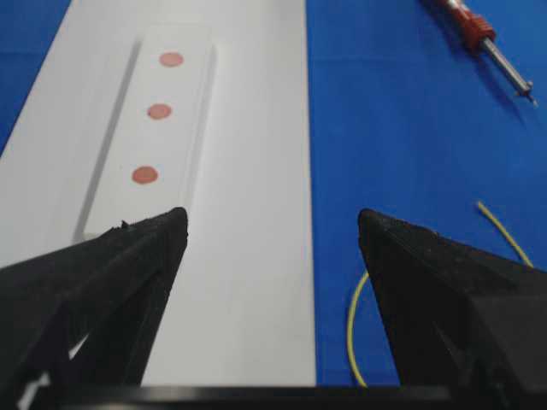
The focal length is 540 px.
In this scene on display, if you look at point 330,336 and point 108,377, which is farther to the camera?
point 330,336

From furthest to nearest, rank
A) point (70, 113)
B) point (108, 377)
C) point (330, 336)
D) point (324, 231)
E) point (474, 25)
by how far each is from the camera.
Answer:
1. point (474, 25)
2. point (70, 113)
3. point (324, 231)
4. point (330, 336)
5. point (108, 377)

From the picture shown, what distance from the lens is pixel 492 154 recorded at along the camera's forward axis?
416mm

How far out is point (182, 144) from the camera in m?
0.38

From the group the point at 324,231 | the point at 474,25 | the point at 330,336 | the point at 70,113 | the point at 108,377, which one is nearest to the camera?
the point at 108,377

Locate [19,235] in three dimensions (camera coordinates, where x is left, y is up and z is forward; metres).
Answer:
(0.157, -0.022, 0.347)

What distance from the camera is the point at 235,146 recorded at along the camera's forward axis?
0.41 meters

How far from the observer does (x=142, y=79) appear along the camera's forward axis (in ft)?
1.37

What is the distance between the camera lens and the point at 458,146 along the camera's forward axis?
16.52 inches

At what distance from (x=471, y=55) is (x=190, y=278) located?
32.7 cm

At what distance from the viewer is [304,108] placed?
1.448ft

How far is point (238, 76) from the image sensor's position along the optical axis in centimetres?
45.9

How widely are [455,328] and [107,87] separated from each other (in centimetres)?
40.0

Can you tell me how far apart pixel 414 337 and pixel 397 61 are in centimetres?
39.9

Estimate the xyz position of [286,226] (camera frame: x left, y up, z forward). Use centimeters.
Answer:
(-1.5, -1.7, 36.8)

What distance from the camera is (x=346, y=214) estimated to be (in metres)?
0.38

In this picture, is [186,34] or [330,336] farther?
[186,34]

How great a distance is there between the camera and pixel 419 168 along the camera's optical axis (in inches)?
16.00

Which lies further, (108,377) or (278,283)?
(278,283)

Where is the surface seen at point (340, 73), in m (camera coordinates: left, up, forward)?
(-0.066, 0.111, 0.472)

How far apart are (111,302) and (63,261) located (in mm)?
11

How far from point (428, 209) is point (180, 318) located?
18.7cm

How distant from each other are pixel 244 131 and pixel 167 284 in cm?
28.8
